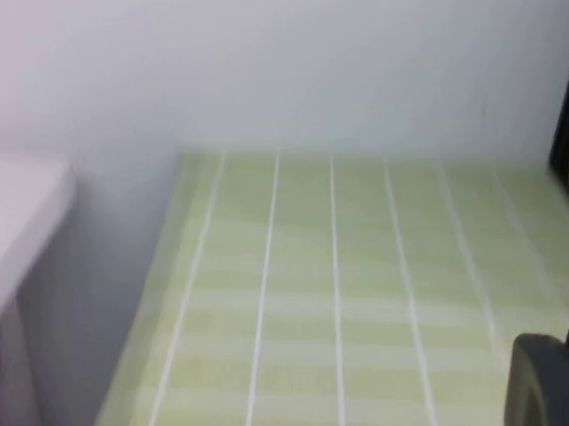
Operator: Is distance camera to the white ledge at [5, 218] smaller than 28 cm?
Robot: no
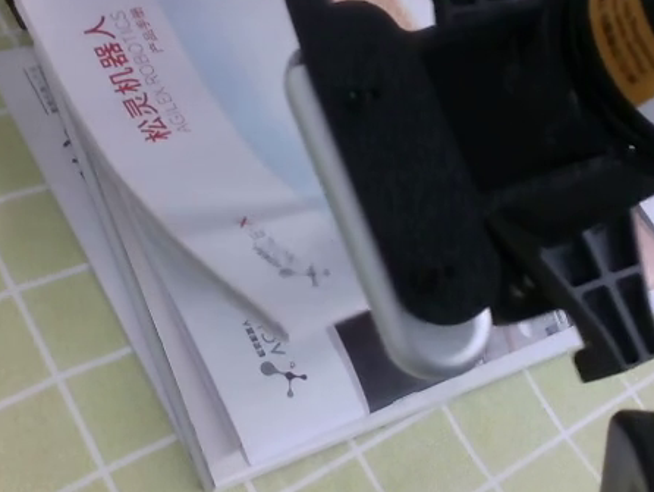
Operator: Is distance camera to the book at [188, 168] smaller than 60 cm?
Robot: yes
